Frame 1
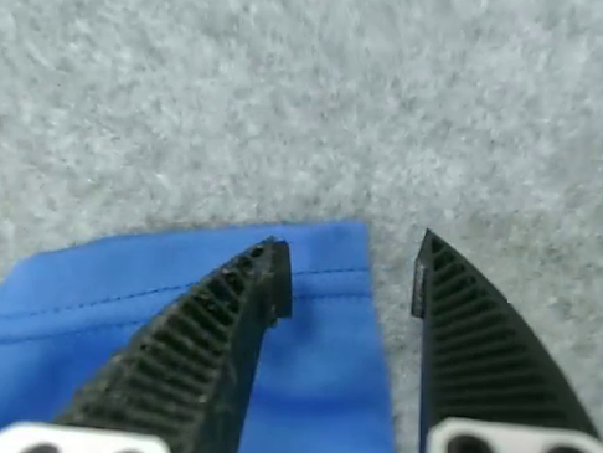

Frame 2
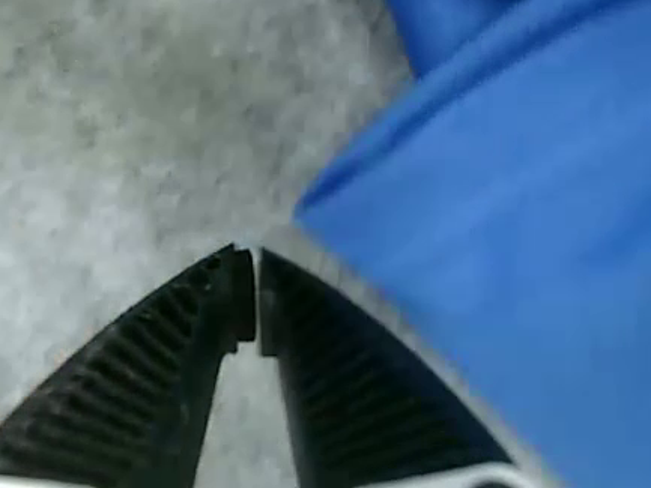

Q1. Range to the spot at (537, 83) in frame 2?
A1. 10.3 cm

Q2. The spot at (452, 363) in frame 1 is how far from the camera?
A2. 9.5 cm

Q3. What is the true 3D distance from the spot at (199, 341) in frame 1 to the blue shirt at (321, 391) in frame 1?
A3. 5.4 cm

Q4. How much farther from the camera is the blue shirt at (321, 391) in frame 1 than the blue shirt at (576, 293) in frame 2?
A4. 2.3 cm

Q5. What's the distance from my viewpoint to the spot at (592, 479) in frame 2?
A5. 15.3 cm

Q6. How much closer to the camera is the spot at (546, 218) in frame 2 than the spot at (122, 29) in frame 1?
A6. 2.6 cm

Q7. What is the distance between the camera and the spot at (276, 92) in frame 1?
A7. 14.4 cm

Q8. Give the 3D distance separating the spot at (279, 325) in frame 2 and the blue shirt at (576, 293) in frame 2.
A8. 5.2 cm

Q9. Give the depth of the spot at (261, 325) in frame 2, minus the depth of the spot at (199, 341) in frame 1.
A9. 2.2 cm

